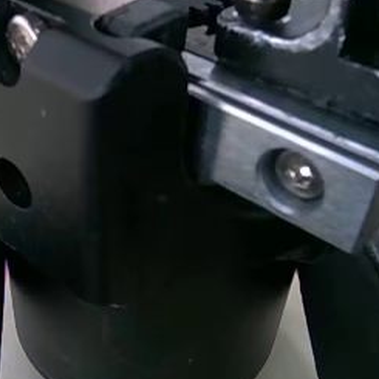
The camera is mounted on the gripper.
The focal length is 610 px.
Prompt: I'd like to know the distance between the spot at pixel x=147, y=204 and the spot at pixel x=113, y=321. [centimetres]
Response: It comes to 2.3 cm.

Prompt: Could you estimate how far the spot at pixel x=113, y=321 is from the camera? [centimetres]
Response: The spot at pixel x=113, y=321 sits about 7.8 cm away.

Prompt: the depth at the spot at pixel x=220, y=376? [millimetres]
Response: About 91 mm from the camera.

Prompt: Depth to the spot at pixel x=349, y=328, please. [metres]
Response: The depth is 0.079 m.

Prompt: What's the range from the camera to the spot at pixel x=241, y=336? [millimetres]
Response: 86 mm from the camera.

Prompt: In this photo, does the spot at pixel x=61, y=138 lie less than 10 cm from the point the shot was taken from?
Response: Yep.

